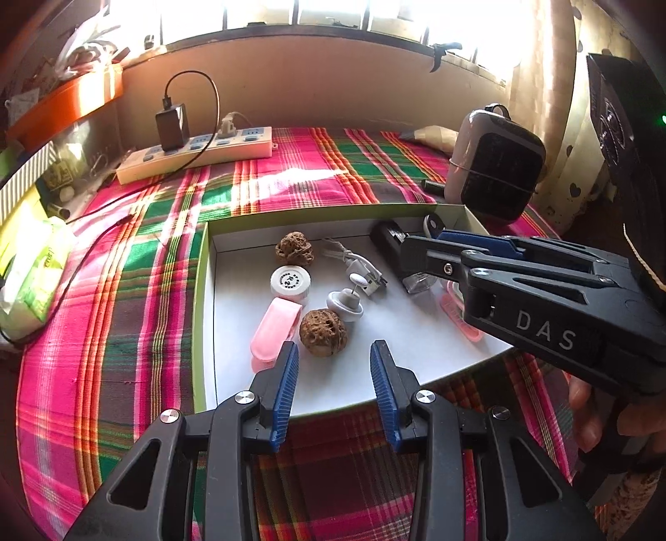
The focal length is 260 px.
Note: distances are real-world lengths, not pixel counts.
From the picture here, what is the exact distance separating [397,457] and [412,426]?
7.9 centimetres

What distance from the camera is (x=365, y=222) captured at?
215mm

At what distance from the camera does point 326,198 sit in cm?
26.5

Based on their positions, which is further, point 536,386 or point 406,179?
point 406,179

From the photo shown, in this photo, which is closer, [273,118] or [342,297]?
[342,297]

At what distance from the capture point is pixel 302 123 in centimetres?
46.5

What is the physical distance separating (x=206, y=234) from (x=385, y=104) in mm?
500

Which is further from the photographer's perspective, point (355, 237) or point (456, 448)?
point (355, 237)

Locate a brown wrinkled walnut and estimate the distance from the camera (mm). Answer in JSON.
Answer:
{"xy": [323, 332], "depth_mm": 141}

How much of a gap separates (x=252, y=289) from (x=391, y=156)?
1.037 feet

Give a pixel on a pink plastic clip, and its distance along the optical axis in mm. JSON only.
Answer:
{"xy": [275, 325], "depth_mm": 141}

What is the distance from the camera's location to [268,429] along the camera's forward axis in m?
0.069

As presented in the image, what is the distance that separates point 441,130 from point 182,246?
1.545 ft

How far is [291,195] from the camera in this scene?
26.3 centimetres

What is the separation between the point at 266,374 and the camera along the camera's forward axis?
0.306 feet

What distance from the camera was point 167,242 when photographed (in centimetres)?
20.6

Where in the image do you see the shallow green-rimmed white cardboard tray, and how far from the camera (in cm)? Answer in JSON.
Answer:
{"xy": [200, 291], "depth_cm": 14.3}

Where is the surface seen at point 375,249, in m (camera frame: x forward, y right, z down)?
(0.220, 0.037, -0.029)

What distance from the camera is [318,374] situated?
5.88 inches

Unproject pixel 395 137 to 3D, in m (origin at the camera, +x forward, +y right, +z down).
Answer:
(0.437, 0.124, -0.286)
